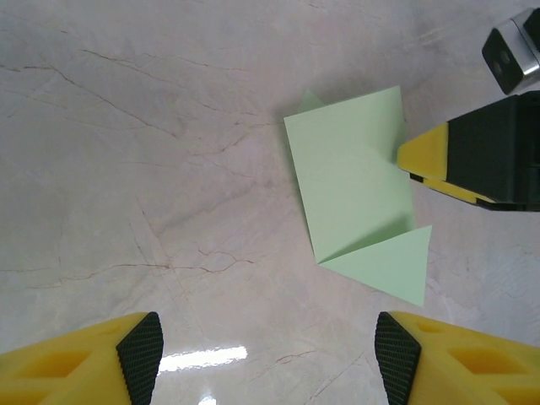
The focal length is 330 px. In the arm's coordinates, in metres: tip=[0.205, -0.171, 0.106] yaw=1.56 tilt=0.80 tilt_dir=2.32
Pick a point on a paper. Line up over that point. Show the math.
Paper: pixel (353, 177)
Where the gripper would land: (158, 283)
Offset right in the picture ≈ 0.138 m
Offset up in the picture ≈ 0.063 m
Picture right, in the arm's axes = (cos(yaw), sin(yaw)) = (cos(1.56), sin(1.56)) = (0.011, 1.000)
Picture up, in the arm's axes = (-sin(yaw), cos(yaw)) = (-1.000, 0.011)
Move = offset right · picture right + offset up · picture up = 0.138 · (0.011, 1.000) + 0.063 · (-1.000, 0.011) = (-0.061, 0.139) m
New position = tip + move = (0.205, -0.171) + (-0.061, 0.139) = (0.144, -0.032) m
Distance to move = √((-0.061)² + 0.139²) = 0.152 m
Lined up to begin with (within 0.02 m)? 0.152 ≥ 0.02, so no
